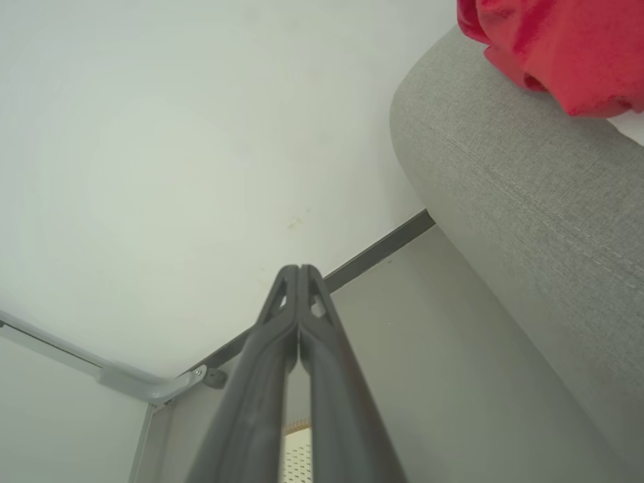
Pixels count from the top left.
I want the one farther from the camera, the spot at (x=134, y=245) or the spot at (x=468, y=395).
The spot at (x=134, y=245).
Is the spot at (x=125, y=19) farther from the camera than the spot at (x=53, y=465)? Yes or no?
No.
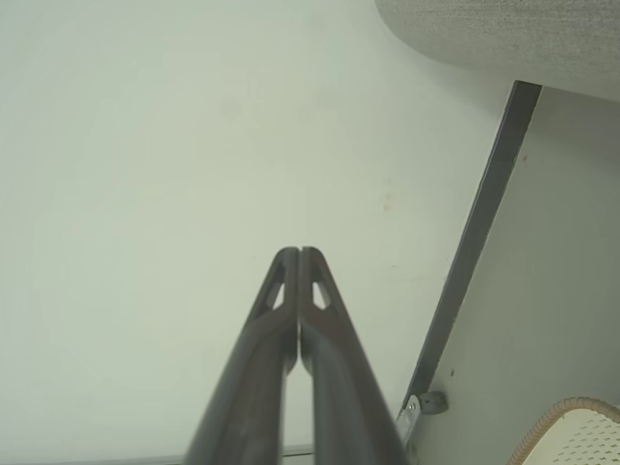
I want the one farther from the camera, the spot at (x=511, y=251) or the spot at (x=210, y=60).
The spot at (x=511, y=251).
Is the spot at (x=610, y=337) farther from the camera than the spot at (x=67, y=359)? Yes or no?
No.
